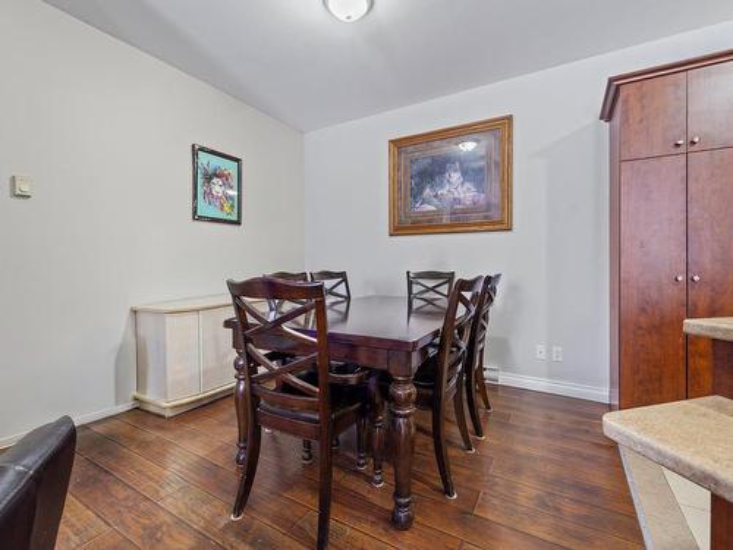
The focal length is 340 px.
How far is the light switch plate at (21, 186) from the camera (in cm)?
194.9
